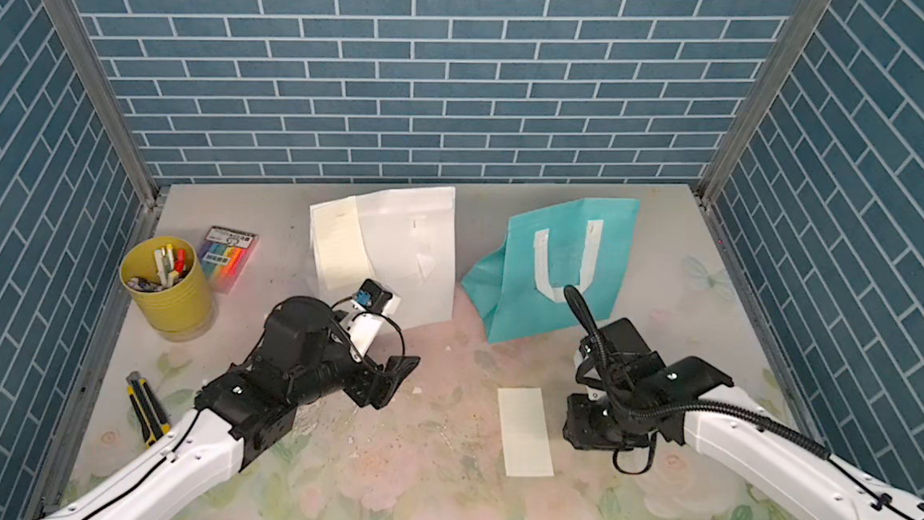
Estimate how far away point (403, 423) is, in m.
0.92
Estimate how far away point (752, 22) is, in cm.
98.4
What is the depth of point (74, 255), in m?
1.00
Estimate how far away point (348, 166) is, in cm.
122.2
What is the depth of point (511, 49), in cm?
101.8
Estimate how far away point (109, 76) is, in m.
1.05
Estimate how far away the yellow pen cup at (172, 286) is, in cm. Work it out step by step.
Edge pixels: (137, 239), (206, 333)
Real size ≈ 18.9 cm
Apparent size = √((206 − 137)² + (333 − 239)²) = 117 px
Focal length ≈ 590 px
Depth = focal length × real size ÷ apparent size = 590 × 18.9 ÷ 117 = 95.3 cm
